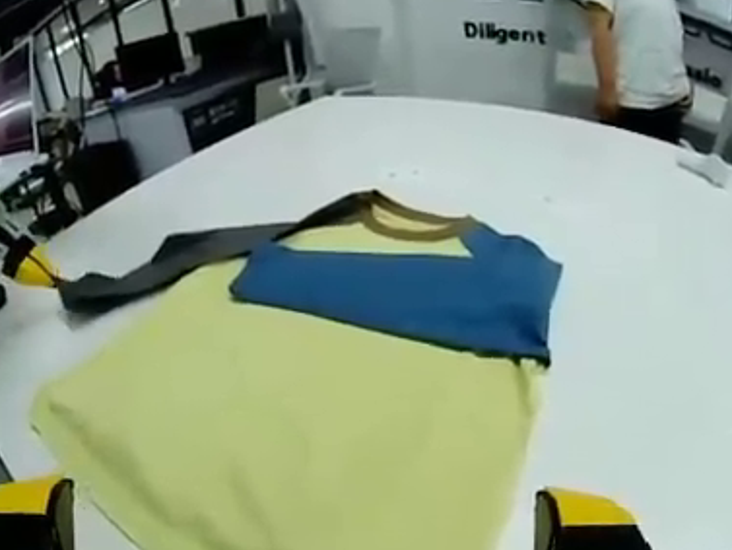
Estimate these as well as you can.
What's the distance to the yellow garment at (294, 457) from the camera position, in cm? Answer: Its depth is about 23.2cm.
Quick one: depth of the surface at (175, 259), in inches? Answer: It's roughly 16.7in from the lens.
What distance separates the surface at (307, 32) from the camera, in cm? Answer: About 228.5cm from the camera.
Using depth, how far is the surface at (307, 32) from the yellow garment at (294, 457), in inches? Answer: Just about 104.9in.
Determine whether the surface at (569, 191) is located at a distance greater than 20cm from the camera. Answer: Yep
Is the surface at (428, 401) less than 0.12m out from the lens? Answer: Nope
